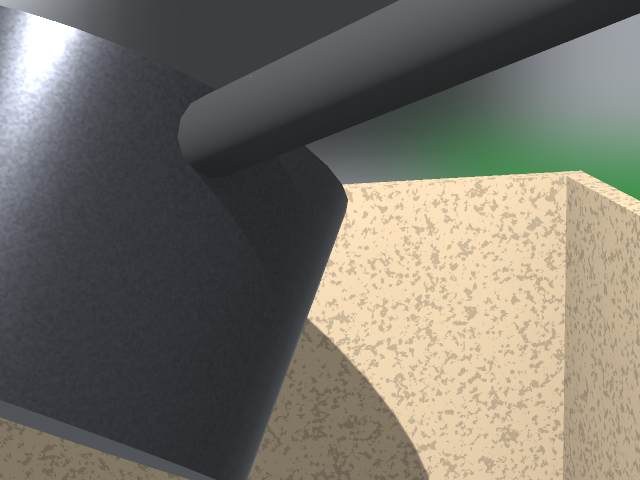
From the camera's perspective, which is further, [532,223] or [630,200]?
[532,223]

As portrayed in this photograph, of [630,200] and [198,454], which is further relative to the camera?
[630,200]

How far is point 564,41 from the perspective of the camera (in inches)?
10.03

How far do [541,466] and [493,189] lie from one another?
0.122 m

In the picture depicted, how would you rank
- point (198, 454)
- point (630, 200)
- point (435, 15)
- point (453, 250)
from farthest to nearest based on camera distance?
point (453, 250)
point (630, 200)
point (198, 454)
point (435, 15)

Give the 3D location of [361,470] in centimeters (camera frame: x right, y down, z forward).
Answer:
(1.7, 9.5, 53.8)

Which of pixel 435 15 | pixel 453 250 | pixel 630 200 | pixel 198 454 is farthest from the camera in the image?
pixel 453 250

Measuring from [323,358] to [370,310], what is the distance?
27mm

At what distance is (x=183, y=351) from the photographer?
13.50 inches

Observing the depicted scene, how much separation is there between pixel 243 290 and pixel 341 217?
60 millimetres

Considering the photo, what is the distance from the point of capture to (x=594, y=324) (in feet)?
1.641

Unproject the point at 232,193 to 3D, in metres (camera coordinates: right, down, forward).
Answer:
(-0.023, -0.012, 0.350)

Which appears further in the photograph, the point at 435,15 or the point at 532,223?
the point at 532,223

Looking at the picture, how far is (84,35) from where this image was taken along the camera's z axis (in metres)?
0.336

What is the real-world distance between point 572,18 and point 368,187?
27.0 cm

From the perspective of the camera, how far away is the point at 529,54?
0.857 ft

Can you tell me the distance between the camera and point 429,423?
0.538 m

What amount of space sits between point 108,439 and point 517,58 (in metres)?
0.148

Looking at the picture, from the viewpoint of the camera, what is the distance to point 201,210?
0.344m

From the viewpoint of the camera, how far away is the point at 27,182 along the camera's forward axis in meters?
0.328

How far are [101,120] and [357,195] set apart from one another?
192 millimetres

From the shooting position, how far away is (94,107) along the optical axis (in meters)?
0.334

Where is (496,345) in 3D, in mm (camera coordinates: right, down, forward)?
(72, 43, 534)
